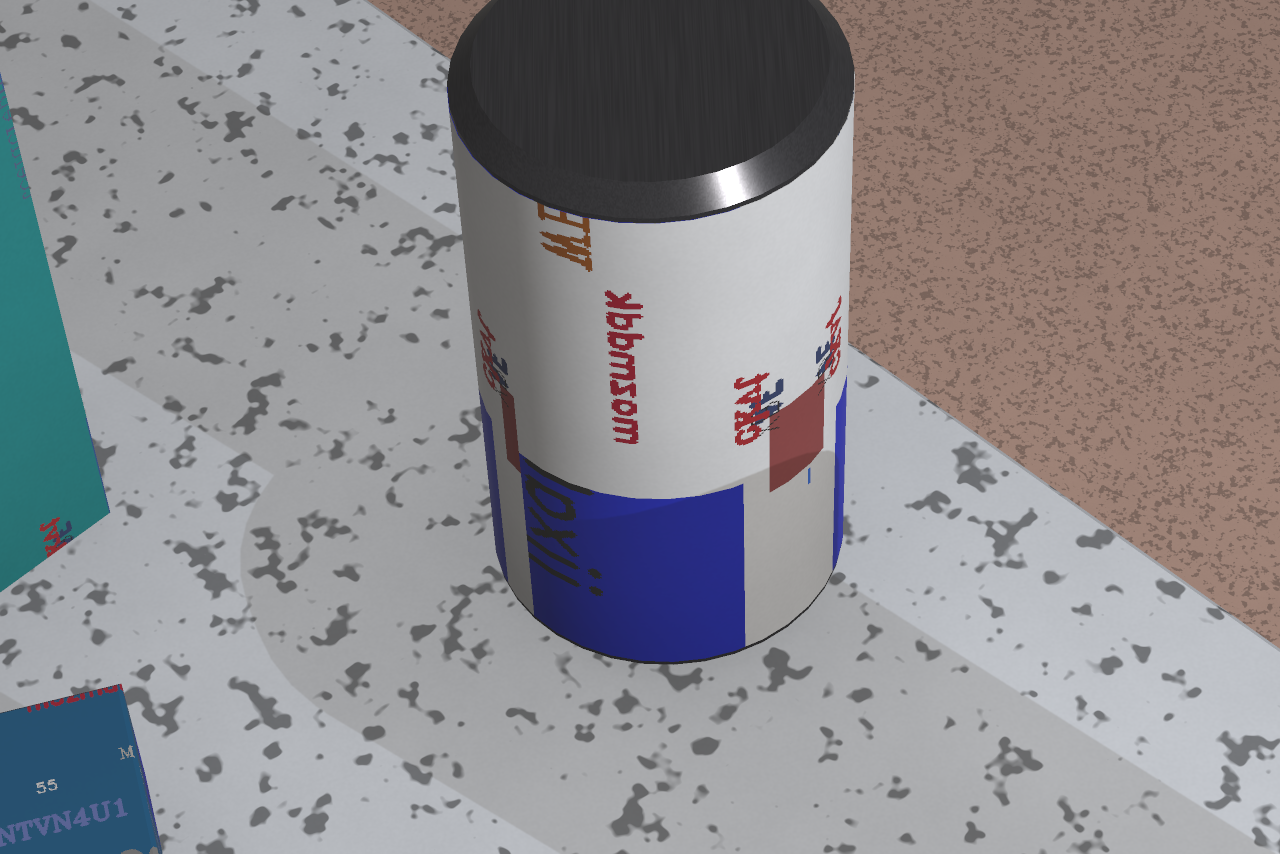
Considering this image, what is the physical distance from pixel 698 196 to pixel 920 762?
128 millimetres

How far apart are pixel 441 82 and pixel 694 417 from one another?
0.611 feet

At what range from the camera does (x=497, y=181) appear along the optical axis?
48.7 centimetres

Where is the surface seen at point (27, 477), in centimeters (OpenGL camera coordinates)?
(-11.3, -0.9, -57.2)

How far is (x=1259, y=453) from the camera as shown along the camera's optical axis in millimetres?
1392

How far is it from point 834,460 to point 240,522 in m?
0.120

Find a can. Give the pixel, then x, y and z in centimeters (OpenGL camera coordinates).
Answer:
(659, 310), at (0.3, 1.9, -49.4)

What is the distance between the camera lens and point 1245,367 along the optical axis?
142.7cm

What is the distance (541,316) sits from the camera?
503 mm

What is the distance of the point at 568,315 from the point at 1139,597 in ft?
0.455

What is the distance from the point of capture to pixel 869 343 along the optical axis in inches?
56.89

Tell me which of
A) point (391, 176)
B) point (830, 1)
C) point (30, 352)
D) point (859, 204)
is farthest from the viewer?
point (830, 1)

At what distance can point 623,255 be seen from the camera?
0.485 meters

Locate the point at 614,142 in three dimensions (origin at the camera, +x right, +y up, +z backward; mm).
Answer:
(-4, 45, -484)

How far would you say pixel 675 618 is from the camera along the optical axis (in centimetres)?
55.4

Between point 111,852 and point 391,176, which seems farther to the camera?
point 391,176

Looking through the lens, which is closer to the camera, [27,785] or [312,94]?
[27,785]

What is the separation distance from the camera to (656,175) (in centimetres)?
47.9
